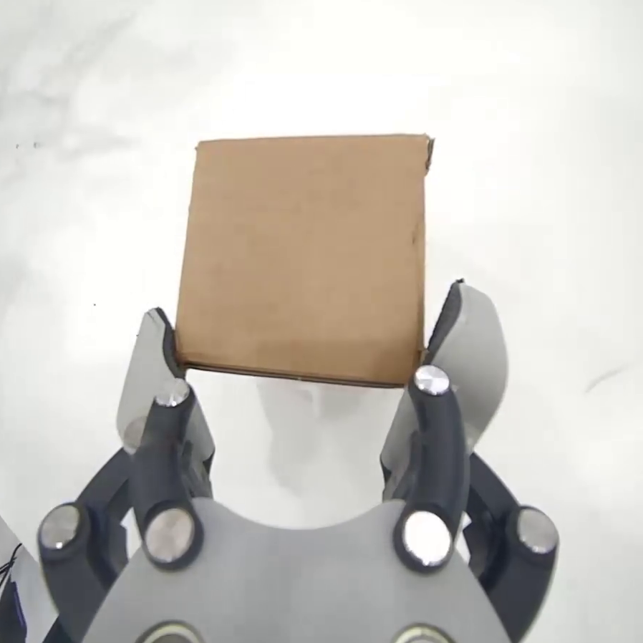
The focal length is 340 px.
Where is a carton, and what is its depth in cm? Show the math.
Location: (303, 260)
Edge pixels: (298, 379), (308, 136)
Size in pixels = √((308 − 298)² + (379 − 136)²) = 243 px
Physical size ≈ 7.7 cm
Distance = focal length × physical size / size in pixels = 340 × 7.7 / 243 = 10.8 cm
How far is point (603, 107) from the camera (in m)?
0.176
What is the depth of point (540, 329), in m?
0.169
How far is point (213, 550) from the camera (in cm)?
5.6
